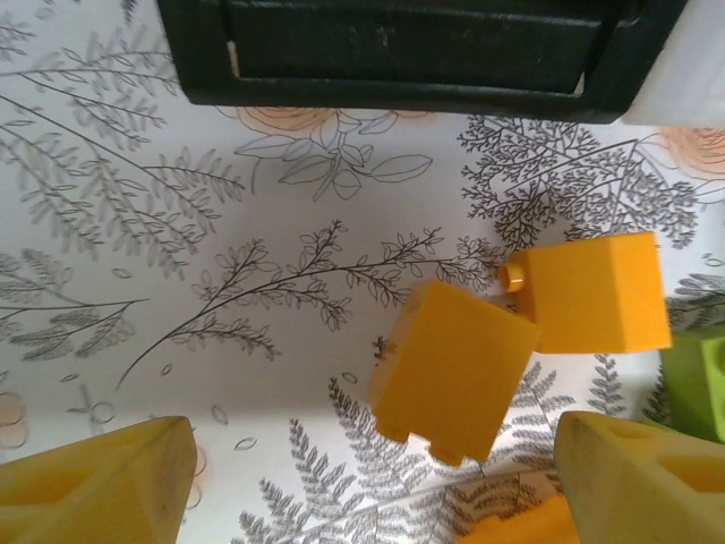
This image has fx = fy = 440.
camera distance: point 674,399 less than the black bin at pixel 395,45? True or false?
False
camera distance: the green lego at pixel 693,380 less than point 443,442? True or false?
False
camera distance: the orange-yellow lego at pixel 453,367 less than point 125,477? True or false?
False
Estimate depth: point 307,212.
It's roughly 14.4 centimeters from the lens.
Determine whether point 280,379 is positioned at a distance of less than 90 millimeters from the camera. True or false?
False
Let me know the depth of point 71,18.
14.3 centimeters from the camera.
